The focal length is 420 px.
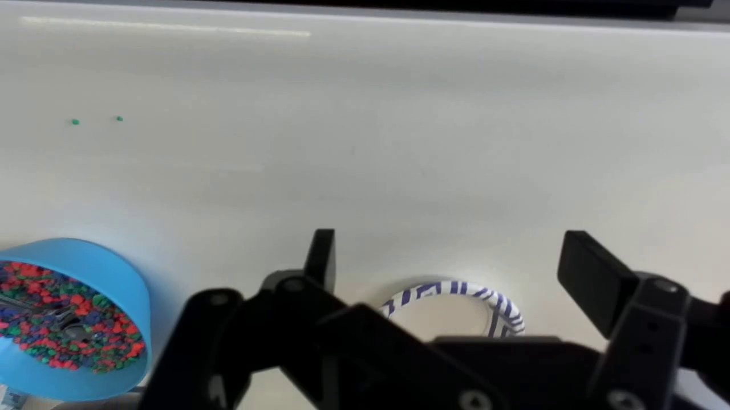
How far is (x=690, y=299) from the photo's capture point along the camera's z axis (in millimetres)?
116

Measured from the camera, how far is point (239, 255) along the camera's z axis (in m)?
0.382

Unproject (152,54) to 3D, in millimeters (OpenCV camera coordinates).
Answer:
(-149, -106, 290)

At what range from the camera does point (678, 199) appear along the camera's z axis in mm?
344

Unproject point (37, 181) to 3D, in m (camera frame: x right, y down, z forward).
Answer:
(-0.272, -0.021, 0.344)

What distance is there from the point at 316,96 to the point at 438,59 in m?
0.090

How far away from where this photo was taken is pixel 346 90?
0.301 metres

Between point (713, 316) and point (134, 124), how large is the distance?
351mm

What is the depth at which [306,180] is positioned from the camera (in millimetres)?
340

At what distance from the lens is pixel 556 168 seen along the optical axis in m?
0.331

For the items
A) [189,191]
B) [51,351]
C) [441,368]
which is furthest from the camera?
[51,351]

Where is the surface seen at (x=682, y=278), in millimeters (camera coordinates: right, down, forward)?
(292, 67, 388)

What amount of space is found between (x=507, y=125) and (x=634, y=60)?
3.61 inches

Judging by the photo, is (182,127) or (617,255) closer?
(182,127)

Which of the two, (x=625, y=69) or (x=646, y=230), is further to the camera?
(x=646, y=230)

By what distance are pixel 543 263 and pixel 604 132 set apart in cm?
12.8

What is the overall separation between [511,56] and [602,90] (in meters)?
0.073

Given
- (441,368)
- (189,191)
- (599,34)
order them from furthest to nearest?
1. (189,191)
2. (599,34)
3. (441,368)

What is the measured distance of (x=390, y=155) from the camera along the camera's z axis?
32.7 cm

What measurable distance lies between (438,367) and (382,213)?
27.9cm

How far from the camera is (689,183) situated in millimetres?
336

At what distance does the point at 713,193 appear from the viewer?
34.1 centimetres

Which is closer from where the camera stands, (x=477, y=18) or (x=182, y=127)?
(x=477, y=18)
